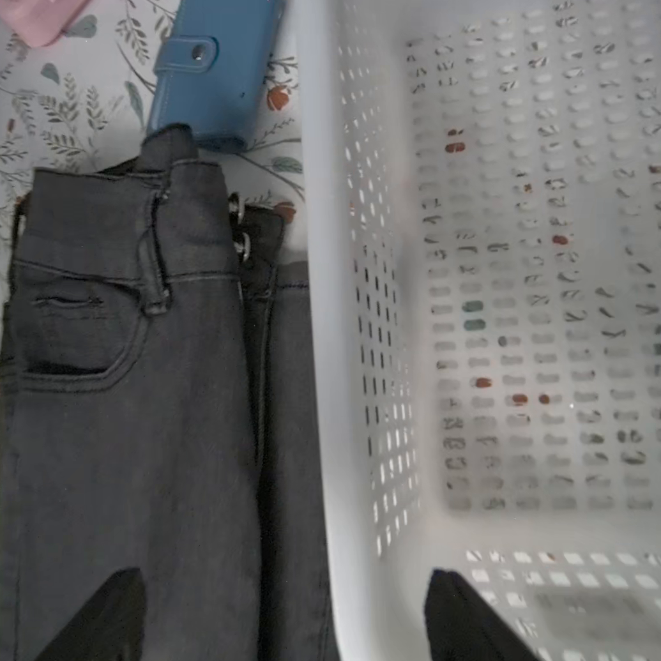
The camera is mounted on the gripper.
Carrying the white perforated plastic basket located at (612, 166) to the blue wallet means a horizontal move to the left in the frame.
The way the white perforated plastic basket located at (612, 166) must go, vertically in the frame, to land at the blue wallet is up.
